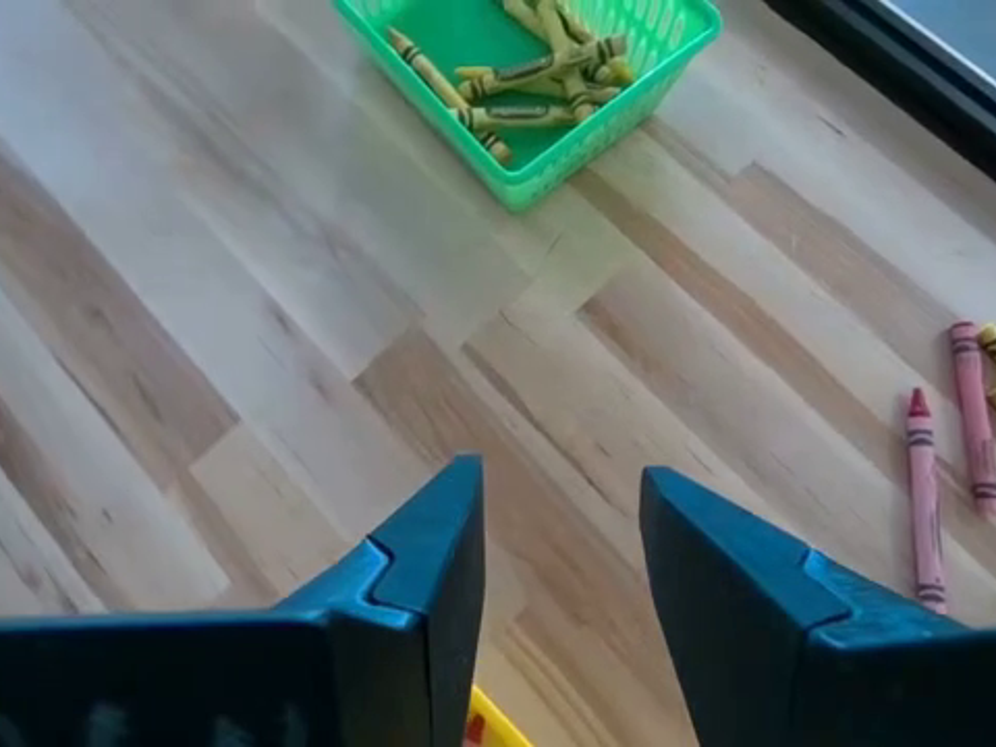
Pushed sideways the short way to the frame's border, which border does the reddish crayon at (926,530) hit, left or right?
[a] left
[b] right
Answer: [b]
If the robot collected items in top-down order as shown in the photo, which of the yellow crayon at (994,343) or the reddish crayon at (926,530) would be collected earlier?
[a] the reddish crayon
[b] the yellow crayon
Answer: [b]
